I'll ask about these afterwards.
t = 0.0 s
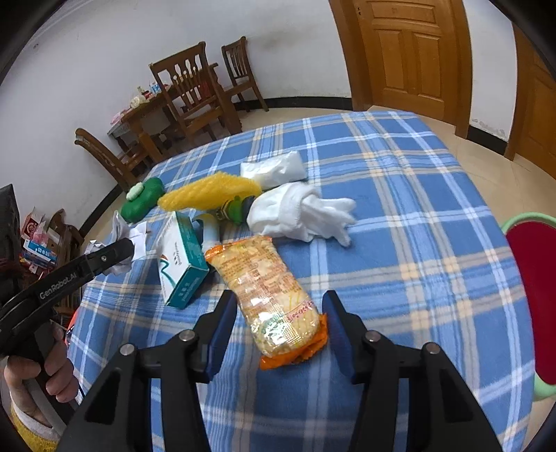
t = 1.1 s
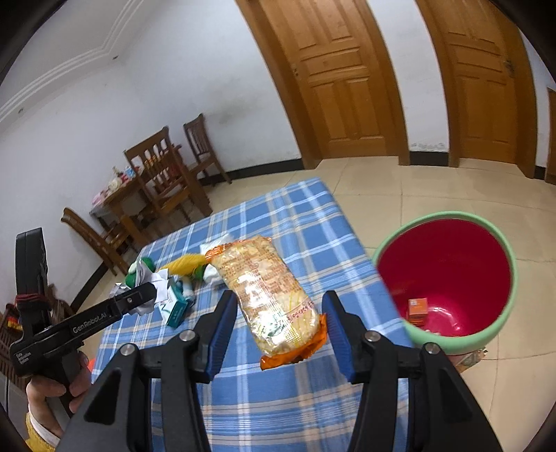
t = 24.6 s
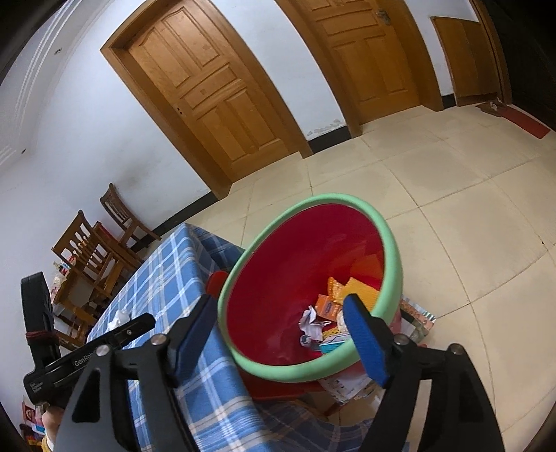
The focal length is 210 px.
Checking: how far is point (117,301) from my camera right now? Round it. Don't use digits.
Forty-four centimetres
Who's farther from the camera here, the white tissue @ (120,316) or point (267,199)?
Point (267,199)
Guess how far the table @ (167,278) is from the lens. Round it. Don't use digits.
Thirty-five centimetres
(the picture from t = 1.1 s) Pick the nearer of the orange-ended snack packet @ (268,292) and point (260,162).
The orange-ended snack packet @ (268,292)
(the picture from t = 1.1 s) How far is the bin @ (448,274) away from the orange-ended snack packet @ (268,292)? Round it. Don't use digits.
Forty-two centimetres
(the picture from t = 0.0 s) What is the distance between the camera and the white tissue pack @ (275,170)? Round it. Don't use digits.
Twenty-one centimetres
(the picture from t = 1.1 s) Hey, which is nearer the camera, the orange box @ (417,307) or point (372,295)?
Point (372,295)
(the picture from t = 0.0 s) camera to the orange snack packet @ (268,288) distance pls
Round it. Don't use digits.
Twelve centimetres
